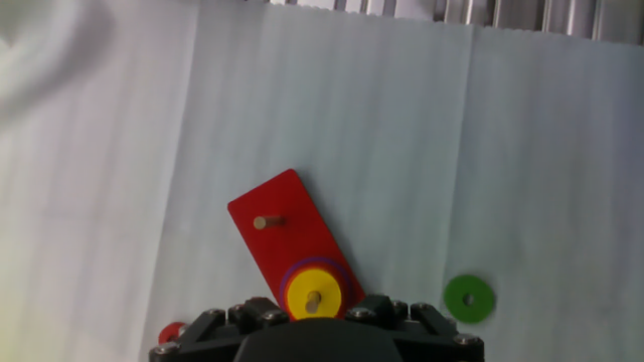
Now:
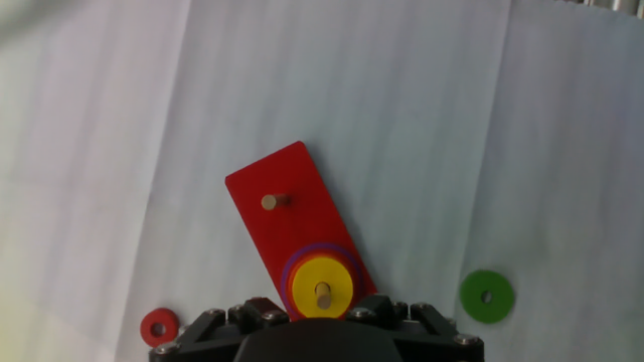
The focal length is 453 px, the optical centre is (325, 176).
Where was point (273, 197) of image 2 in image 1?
[263, 218]
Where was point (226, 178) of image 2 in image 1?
[229, 204]
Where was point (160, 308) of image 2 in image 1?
[176, 322]
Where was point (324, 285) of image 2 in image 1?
[315, 293]
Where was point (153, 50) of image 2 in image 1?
[162, 97]
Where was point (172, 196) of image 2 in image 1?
[183, 222]
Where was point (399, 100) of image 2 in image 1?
[378, 125]
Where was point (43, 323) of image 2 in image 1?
[76, 340]
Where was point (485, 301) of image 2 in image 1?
[468, 302]
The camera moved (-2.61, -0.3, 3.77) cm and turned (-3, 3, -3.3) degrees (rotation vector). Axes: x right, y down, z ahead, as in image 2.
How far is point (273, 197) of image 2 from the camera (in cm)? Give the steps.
Match in image 1: (263, 218)
Lens distortion: small
Without the rotation = (263, 218) rotated by (3, -3, 3.3) degrees = (237, 190)
Disparity in x = 237 - 273 = -36 px
Pixels from centre = 237 - 325 = -88 px
Depth = (focal length * move right - pixels from centre * move ahead) / disparity = (453 * (-2.61) - (-88) * 3.77) / (-36) = (-1182.33 - (-331.76)) / (-36) = -850.57 / (-36) = 23.6 cm
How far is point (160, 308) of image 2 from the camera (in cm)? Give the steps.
Match in image 1: (176, 322)
Lens distortion: small
Without the rotation = (176, 322) rotated by (3, -3, 3.3) degrees = (144, 289)
Disparity in y = 289 - 308 = -19 px
Pixels from centre = 289 - 176 = 113 px
Depth = (focal length * move down - pixels from centre * move ahead) / disparity = (453 * (-0.3) - 113 * 3.77) / (-19) = (-135.9 - 426.01) / (-19) = -561.91 / (-19) = 29.6 cm
